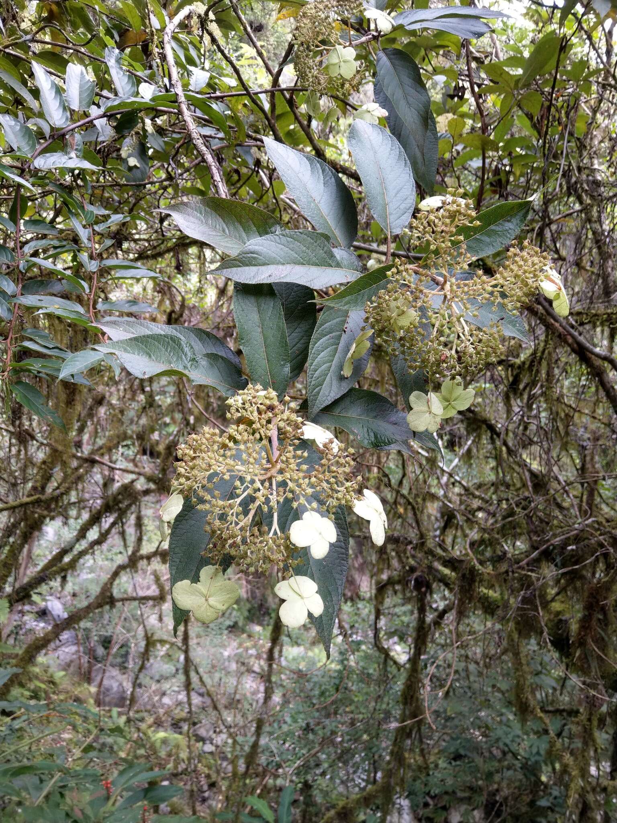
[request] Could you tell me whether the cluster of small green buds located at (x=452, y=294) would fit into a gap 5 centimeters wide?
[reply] No
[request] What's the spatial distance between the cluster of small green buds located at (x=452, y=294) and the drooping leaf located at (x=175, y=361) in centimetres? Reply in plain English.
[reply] ~18.8 centimeters
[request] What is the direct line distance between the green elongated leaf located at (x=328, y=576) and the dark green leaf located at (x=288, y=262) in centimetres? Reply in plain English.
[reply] That's roughly 21.7 centimeters.
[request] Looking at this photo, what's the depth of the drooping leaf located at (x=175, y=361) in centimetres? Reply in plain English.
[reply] 43.4 centimeters from the camera.
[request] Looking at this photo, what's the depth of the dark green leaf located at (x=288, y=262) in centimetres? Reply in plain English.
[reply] Around 46.0 centimeters.
